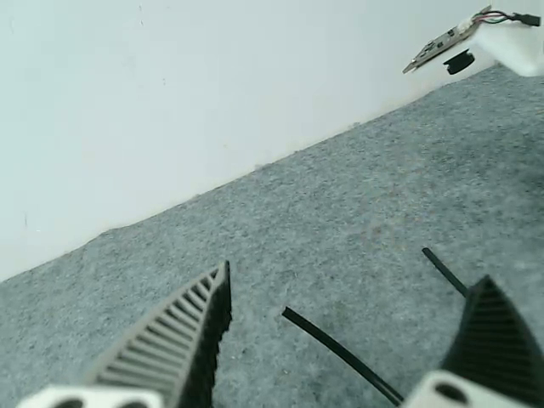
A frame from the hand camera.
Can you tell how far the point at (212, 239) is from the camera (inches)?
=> Approximately 12.6 inches.
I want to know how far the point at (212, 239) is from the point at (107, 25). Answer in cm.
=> Approximately 20.8 centimeters.
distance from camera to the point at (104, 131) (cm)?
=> Approximately 38.5 centimeters.
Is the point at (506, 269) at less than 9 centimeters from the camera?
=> No.
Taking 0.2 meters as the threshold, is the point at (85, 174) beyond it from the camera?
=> Yes.
